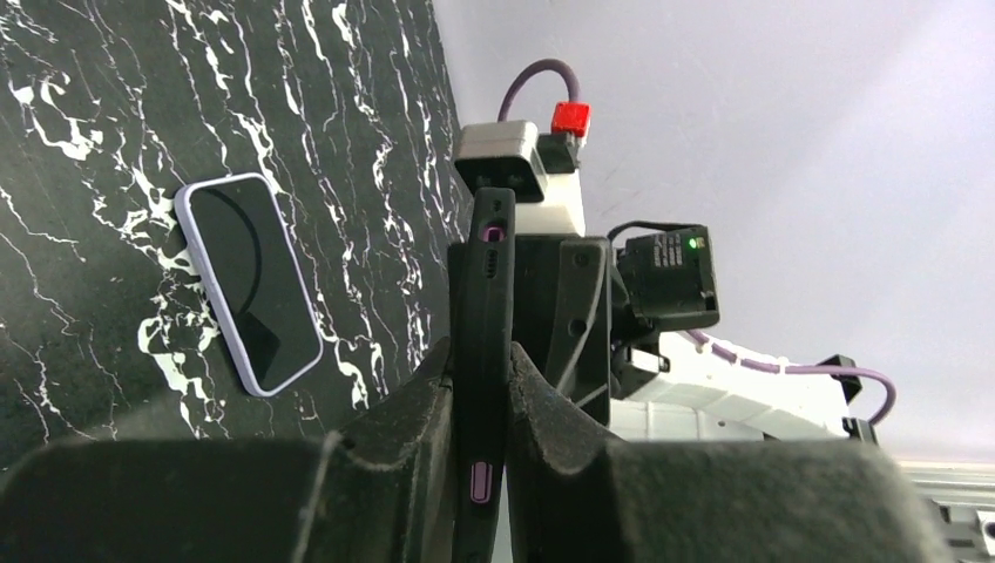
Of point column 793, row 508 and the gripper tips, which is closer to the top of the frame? The gripper tips.
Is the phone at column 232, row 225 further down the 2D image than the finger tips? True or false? False.
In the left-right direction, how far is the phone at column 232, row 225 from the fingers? 17.0 cm left.
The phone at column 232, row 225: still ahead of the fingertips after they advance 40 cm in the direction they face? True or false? False.
